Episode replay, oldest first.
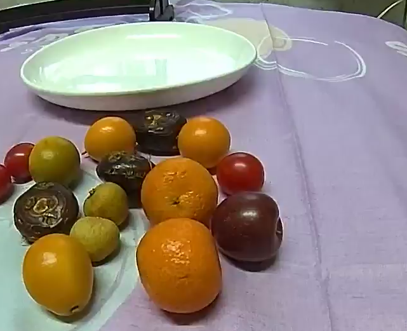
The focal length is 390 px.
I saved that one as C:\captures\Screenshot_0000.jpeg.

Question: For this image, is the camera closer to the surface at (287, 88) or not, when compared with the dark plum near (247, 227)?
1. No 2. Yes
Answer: 1.

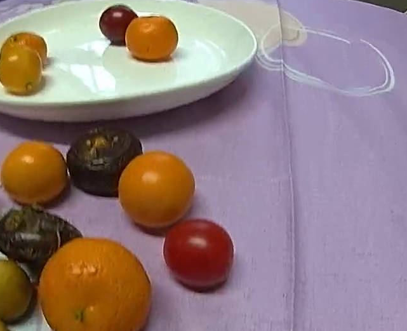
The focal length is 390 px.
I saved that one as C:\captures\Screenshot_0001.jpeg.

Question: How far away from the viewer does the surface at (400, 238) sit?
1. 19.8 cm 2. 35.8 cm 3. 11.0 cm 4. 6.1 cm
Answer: 1.

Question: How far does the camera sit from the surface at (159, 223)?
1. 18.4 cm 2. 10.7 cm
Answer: 1.

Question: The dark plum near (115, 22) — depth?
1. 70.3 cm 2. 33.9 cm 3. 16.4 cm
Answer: 2.

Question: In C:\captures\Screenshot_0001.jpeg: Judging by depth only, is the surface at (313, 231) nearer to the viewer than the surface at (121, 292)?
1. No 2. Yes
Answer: 1.

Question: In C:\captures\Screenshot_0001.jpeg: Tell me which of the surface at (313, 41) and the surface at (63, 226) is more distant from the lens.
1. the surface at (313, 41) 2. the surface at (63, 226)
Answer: 1.

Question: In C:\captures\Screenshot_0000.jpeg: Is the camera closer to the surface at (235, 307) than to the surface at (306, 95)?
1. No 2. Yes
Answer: 2.

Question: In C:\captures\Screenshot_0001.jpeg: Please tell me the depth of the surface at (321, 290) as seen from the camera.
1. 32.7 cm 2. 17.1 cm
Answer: 2.

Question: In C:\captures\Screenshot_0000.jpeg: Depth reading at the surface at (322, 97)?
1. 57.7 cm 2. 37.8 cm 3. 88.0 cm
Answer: 2.

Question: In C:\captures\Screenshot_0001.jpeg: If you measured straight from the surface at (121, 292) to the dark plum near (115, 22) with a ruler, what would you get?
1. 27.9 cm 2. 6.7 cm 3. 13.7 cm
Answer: 1.

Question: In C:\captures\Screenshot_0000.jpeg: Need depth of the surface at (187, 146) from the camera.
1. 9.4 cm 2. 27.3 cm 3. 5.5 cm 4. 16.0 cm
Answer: 2.

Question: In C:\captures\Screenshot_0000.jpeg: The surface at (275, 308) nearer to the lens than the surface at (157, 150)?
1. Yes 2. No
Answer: 1.

